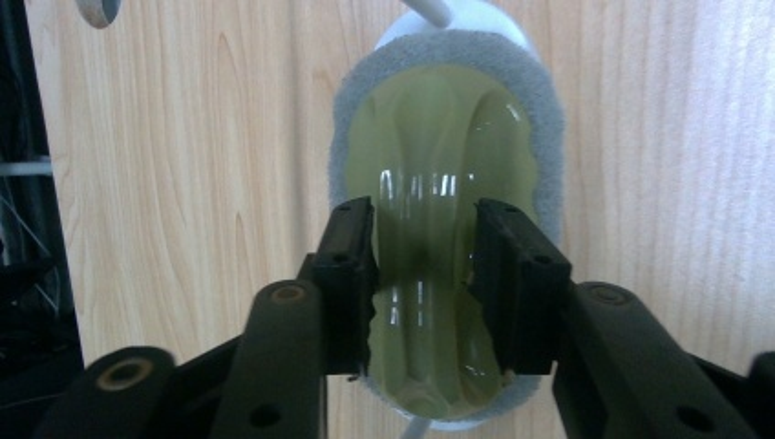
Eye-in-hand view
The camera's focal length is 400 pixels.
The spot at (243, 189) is 0.0 cm above the tabletop.
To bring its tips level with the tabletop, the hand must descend 6.4 cm.
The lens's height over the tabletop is 16.9 cm.
